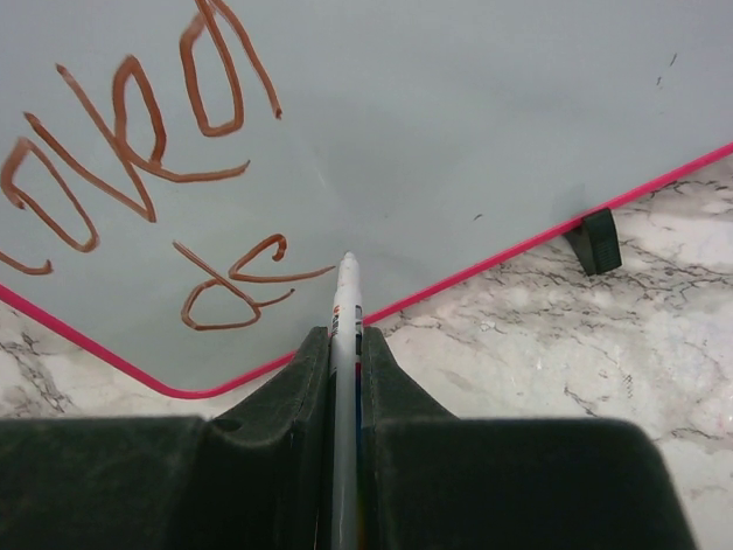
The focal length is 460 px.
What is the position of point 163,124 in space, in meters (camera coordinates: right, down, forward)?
(-0.068, -0.050, 0.153)

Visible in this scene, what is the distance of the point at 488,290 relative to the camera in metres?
0.247

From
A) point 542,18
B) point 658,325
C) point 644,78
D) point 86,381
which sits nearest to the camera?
point 542,18

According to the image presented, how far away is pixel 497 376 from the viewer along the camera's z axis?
0.236 meters

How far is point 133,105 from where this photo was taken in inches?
5.79

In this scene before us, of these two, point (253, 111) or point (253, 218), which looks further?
point (253, 218)

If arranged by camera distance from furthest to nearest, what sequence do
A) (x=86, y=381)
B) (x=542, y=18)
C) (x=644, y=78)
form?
(x=86, y=381), (x=644, y=78), (x=542, y=18)

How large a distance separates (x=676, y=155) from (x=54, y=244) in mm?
269

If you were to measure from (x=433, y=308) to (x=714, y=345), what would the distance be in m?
0.135

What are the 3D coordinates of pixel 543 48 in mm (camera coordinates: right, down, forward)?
(63, -81, 163)

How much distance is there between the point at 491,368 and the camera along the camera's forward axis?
0.238 m

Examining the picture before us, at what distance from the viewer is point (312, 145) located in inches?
6.66

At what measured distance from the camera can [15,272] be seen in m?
0.179

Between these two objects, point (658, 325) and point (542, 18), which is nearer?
point (542, 18)

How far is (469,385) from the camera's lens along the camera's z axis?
239 millimetres

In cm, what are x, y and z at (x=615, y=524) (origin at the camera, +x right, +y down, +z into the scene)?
(1.7, 1.7, 3.1)

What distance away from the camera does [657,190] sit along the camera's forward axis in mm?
236

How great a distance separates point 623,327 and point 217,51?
21.5 cm

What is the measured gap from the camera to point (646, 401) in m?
0.216

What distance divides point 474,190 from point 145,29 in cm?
13.4

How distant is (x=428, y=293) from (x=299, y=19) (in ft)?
0.469

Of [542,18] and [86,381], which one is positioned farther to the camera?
[86,381]

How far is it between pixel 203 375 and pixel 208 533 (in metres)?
0.222
